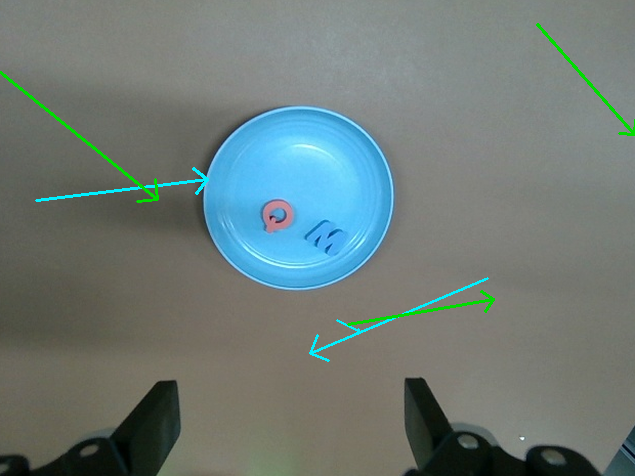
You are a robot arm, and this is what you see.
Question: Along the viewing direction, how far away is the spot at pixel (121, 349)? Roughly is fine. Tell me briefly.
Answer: 47 centimetres or so.

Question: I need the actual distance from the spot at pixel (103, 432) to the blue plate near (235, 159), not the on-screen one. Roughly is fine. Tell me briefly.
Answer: My estimate is 40 centimetres.

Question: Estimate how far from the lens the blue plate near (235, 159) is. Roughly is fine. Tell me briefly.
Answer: 40 centimetres, roughly.

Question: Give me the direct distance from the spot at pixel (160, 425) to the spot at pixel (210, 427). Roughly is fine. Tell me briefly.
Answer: Straight line: 46 centimetres.

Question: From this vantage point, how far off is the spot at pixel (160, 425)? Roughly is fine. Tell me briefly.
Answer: About 13 centimetres from the camera.

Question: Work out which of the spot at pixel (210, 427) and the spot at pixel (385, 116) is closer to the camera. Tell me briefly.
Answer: Should be the spot at pixel (385, 116).

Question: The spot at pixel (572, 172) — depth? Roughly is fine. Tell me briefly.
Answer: 46 centimetres.

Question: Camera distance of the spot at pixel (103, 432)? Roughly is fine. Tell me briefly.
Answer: Roughly 51 centimetres from the viewpoint.

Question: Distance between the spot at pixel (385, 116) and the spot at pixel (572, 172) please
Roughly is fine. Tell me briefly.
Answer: About 24 centimetres apart.

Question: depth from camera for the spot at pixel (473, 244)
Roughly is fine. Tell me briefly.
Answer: 48 centimetres from the camera.

